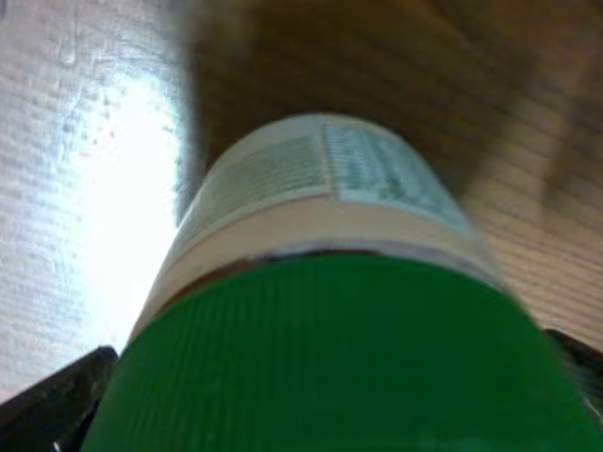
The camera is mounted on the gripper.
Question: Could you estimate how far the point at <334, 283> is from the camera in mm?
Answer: 52 mm.

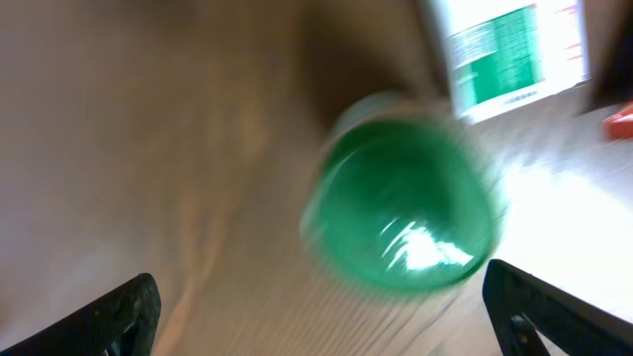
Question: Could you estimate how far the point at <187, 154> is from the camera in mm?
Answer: 214 mm.

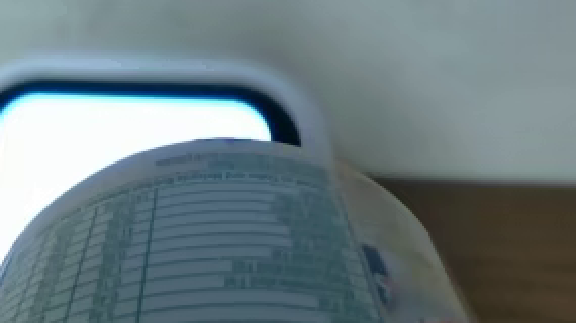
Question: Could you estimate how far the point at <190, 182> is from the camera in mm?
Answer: 81 mm.

